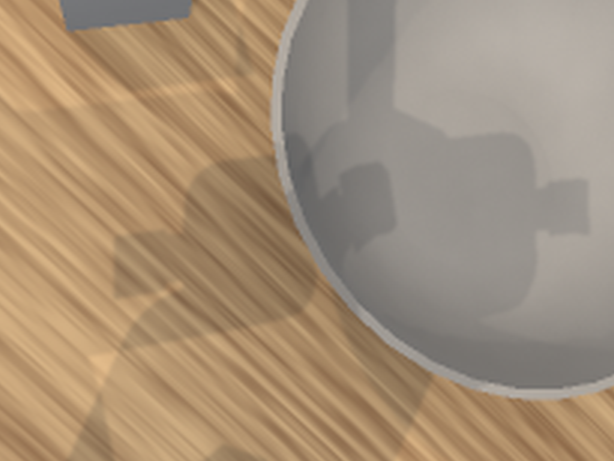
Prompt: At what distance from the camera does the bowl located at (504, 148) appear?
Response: 27.8 cm

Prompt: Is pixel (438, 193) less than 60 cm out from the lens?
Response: yes

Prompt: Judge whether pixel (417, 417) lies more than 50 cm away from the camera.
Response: no

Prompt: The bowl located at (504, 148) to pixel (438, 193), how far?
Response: 3.4 cm

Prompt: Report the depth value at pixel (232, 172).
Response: 25.4 cm

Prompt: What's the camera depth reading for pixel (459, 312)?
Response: 25.1 cm

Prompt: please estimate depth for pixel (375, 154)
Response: 26.4 cm

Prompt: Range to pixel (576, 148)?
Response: 28.4 cm

